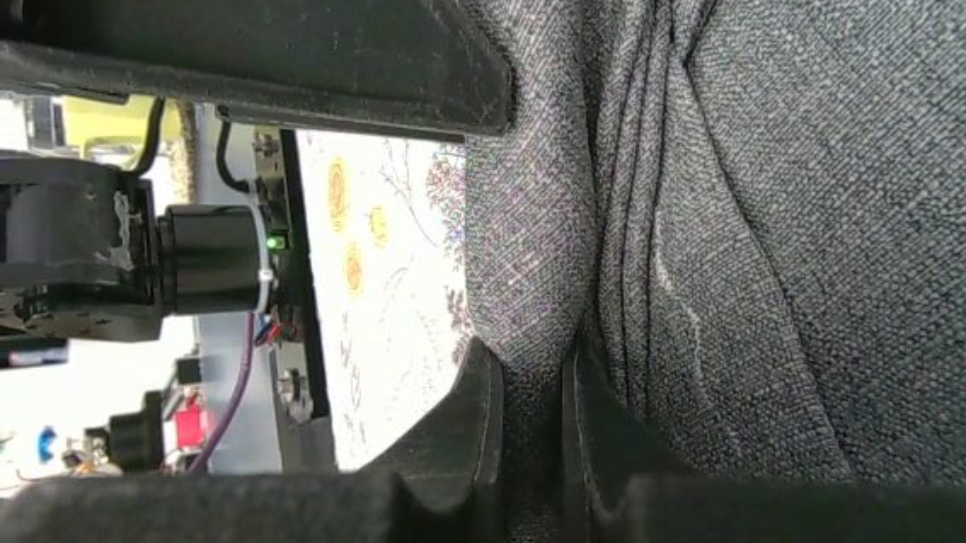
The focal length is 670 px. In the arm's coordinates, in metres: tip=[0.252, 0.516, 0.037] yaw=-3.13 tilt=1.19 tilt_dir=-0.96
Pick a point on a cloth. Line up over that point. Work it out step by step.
Cloth: at (789, 165)
Going straight down, the gripper lands at: (592, 347)
Gap right in the picture ≈ 0.055 m
Gap up in the picture ≈ 0.035 m
Picture right, in the arm's axes = (cos(yaw), sin(yaw)) = (cos(-3.13), sin(-3.13)) = (-1.000, -0.012)
Picture up, in the arm's axes = (-sin(yaw), cos(yaw)) = (0.012, -1.000)
Move = gap right × picture right + gap up × picture up = 0.055 × (-1.000, -0.012) + 0.035 × (0.012, -1.000) = (-0.055, -0.036) m
Target = tip + move = (0.252, 0.516) + (-0.055, -0.036) = (0.197, 0.480) m
Length of the move = √((-0.055)² + (-0.036)²) = 0.066 m
Lined up before moving (within 0.02 m)? 0.066 ≥ 0.02, so no
